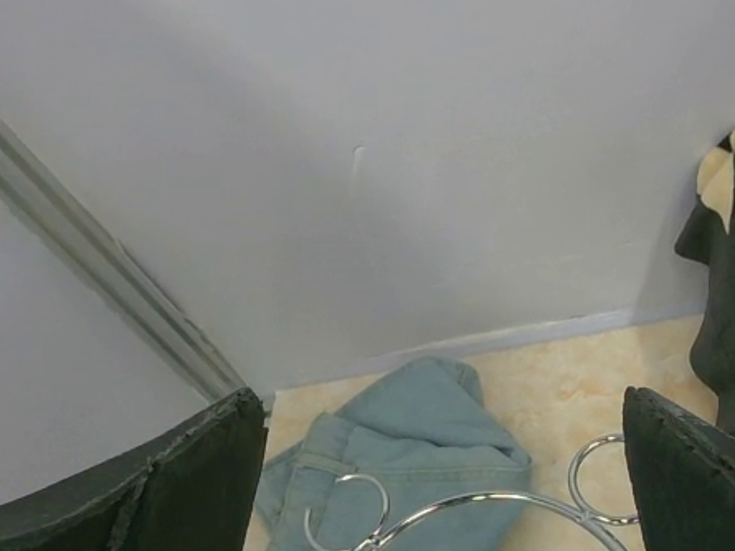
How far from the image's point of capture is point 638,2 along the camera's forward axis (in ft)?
1.39

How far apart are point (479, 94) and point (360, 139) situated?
100 mm

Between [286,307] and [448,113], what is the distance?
27.0 centimetres

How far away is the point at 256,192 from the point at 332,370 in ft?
0.79

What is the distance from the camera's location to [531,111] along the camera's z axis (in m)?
0.49

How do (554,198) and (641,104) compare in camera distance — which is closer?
(641,104)

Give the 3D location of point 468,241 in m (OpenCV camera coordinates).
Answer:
(0.092, -0.030, 0.584)

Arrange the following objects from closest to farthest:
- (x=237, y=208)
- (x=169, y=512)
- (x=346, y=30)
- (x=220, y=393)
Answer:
(x=169, y=512)
(x=346, y=30)
(x=237, y=208)
(x=220, y=393)

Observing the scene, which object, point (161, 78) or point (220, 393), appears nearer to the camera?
point (161, 78)

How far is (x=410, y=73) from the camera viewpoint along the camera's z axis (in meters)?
0.48

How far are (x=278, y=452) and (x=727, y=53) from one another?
1.771 feet

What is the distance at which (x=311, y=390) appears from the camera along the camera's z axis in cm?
72.1

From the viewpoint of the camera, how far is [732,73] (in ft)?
1.48

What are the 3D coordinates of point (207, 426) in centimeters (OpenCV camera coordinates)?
(-2.9, 2.8, 12.0)

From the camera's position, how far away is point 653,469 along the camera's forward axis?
4.65 inches

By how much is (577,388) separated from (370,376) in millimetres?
224

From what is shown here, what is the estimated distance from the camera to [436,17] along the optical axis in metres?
0.45

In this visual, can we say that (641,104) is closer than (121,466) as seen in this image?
No

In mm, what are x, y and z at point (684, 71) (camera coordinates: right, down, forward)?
(229, -148, 453)

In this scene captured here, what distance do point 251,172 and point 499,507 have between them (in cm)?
33.8

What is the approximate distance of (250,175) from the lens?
1.822 feet

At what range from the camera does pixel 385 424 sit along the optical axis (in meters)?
0.60

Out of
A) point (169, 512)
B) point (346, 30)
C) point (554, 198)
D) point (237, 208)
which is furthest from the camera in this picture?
point (237, 208)
